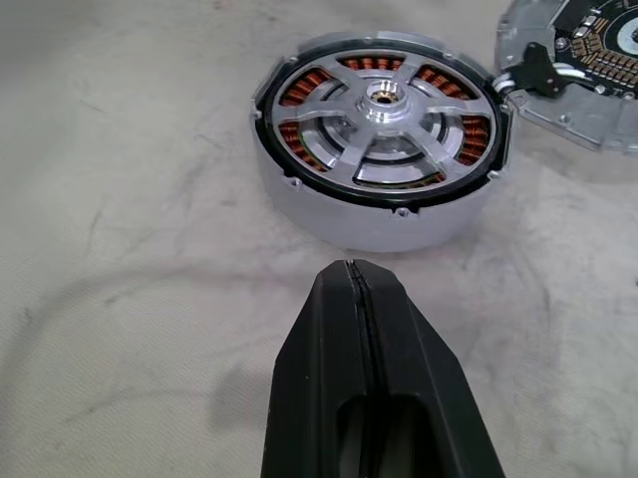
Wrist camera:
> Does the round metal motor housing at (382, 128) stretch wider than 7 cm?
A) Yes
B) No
A)
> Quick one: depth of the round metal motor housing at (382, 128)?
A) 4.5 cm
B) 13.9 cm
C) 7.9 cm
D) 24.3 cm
B)
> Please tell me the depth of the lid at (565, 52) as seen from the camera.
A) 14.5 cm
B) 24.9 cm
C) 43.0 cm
A)
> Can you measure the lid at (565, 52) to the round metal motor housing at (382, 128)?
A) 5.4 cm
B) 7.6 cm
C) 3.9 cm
B)
